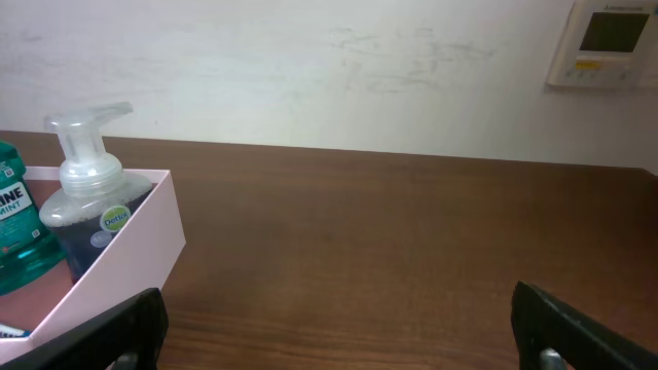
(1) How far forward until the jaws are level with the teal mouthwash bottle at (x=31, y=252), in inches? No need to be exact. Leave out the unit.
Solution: 7
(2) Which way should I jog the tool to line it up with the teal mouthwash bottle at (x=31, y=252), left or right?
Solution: left
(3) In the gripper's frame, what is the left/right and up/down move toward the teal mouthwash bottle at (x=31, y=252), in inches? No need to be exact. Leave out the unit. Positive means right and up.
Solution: [-11, -5]
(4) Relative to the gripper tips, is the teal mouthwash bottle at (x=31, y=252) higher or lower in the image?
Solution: higher
